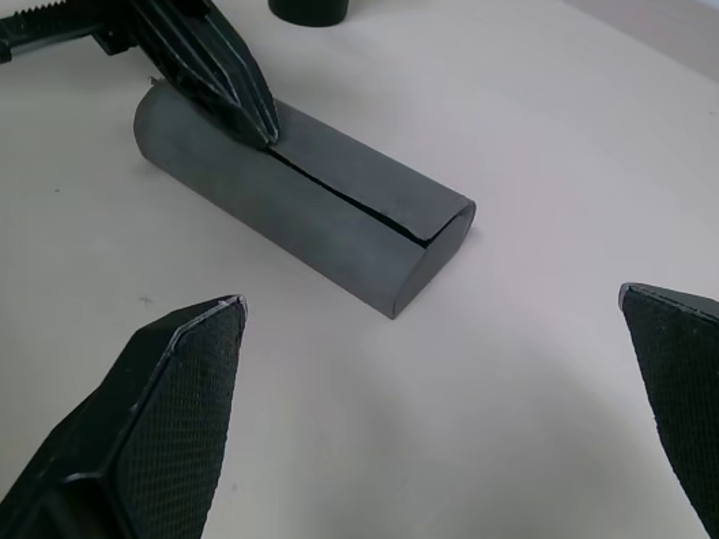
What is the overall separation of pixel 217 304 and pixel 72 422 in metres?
0.03

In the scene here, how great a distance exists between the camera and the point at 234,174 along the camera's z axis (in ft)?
0.78

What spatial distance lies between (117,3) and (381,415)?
19.7cm

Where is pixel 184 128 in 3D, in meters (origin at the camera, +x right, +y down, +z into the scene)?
(-0.078, -0.063, 0.244)

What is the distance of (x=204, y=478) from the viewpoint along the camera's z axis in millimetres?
80

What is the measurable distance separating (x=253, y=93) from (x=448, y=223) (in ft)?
0.32

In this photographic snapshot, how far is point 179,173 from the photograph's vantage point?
25.4 cm

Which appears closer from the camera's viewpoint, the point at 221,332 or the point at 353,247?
the point at 221,332

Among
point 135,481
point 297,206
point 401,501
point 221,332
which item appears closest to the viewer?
point 135,481

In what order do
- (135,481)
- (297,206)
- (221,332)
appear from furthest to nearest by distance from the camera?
(297,206)
(221,332)
(135,481)

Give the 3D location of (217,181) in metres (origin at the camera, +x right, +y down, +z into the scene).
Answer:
(-0.063, -0.039, 0.242)

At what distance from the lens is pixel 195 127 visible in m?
0.24

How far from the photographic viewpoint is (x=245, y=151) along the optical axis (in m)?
0.24

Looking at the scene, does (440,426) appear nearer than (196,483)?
No

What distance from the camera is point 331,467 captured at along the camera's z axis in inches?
7.07

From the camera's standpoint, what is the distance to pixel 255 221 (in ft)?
0.79

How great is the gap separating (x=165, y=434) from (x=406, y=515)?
0.411ft

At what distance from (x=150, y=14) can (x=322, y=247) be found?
0.381 ft

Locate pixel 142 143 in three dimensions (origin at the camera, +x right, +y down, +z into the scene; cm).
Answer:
(-10.2, -5.9, 25.7)

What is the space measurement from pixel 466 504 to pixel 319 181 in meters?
0.14

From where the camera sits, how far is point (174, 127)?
9.68 inches

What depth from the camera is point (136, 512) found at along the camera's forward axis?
0.06 metres

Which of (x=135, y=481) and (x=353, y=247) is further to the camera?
(x=353, y=247)
